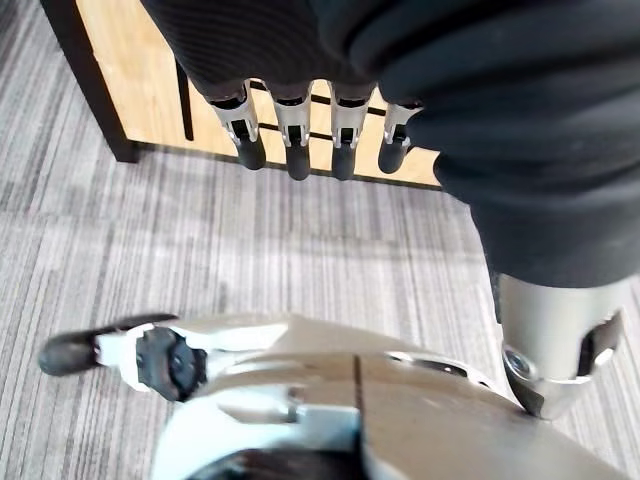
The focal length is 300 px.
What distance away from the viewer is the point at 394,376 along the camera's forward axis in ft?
0.366

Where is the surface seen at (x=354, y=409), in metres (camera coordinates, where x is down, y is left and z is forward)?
(0.046, -0.007, 0.086)

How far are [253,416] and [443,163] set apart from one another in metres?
0.088

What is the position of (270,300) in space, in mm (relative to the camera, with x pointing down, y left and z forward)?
(105, 117, 606)

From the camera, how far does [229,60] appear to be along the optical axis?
2.94 inches

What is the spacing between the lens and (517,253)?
0.062m

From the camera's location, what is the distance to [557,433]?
96mm

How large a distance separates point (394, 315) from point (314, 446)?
2.009 ft

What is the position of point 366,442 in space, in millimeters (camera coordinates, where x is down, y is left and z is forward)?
(46, -9, 72)

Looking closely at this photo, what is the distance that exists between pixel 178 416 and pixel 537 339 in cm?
11.7

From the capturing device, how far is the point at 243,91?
0.122 metres

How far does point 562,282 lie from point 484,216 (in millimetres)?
20

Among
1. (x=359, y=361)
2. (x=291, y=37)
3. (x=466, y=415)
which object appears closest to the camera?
(x=291, y=37)

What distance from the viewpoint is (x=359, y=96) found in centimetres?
12.8

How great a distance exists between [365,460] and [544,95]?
0.263ft

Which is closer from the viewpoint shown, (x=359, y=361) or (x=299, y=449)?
(x=299, y=449)

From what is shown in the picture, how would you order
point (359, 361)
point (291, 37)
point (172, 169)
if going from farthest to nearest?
point (172, 169) → point (359, 361) → point (291, 37)

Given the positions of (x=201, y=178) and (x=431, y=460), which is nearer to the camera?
(x=431, y=460)

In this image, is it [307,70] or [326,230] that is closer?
[307,70]

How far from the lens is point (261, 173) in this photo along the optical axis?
0.698 m

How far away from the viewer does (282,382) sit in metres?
0.101

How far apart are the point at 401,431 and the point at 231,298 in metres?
0.556

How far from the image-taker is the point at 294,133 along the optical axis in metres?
0.167
